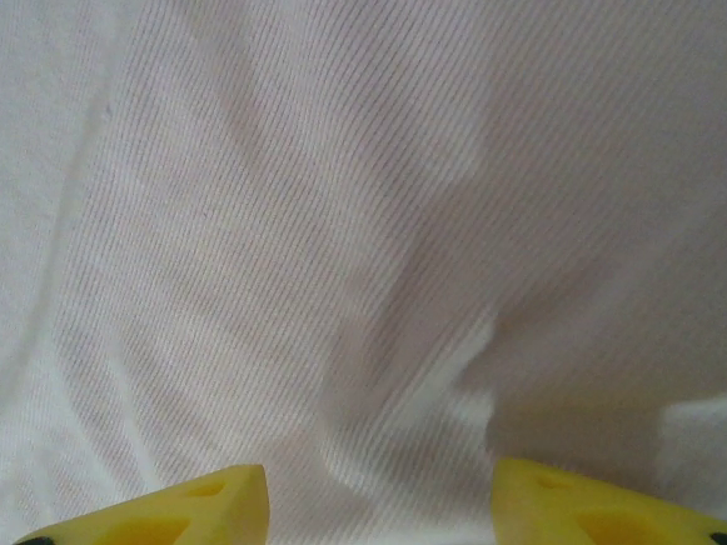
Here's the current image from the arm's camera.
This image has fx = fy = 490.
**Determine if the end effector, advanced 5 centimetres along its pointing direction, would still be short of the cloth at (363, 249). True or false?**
false

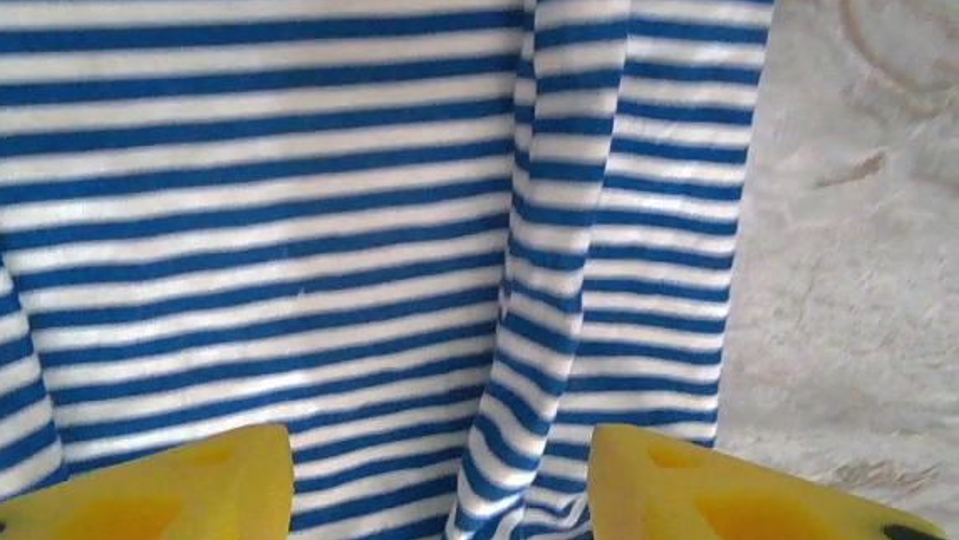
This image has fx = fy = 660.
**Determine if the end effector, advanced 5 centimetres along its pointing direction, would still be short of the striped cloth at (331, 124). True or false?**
true

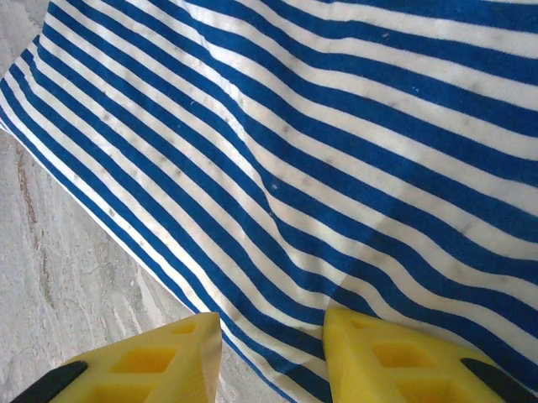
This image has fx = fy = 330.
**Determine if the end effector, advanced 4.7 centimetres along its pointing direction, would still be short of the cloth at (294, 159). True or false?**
false

